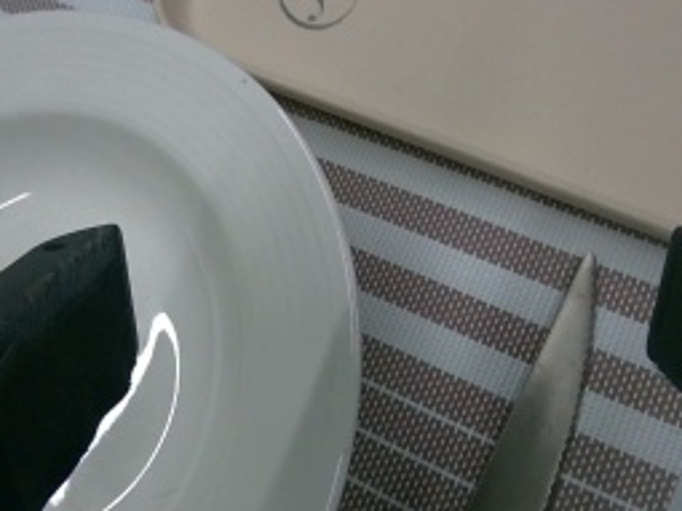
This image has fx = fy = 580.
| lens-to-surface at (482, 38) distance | 18.8 cm |
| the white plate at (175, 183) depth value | 17.0 cm |
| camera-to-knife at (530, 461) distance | 14.6 cm |
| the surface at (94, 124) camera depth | 17.8 cm |
